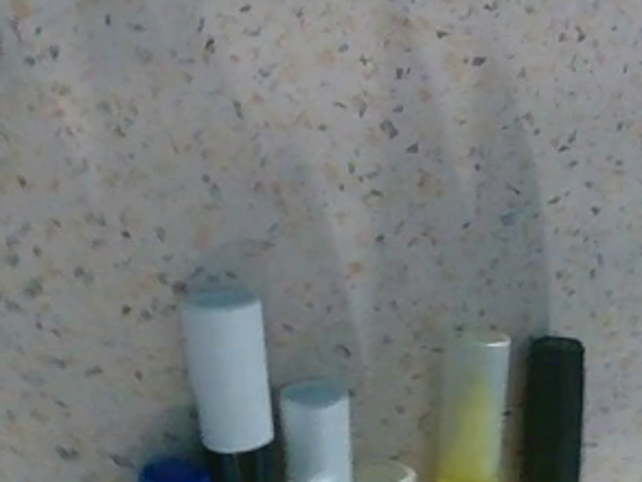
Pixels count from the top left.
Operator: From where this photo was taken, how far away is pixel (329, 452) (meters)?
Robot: ~0.183 m
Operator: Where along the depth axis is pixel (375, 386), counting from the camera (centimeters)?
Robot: ~20.2 cm
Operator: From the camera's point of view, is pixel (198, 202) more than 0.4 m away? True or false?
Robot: false
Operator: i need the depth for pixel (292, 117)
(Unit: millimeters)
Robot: ~185 mm
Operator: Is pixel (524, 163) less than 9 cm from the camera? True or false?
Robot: false
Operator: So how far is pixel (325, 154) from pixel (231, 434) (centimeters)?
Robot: ~6.3 cm
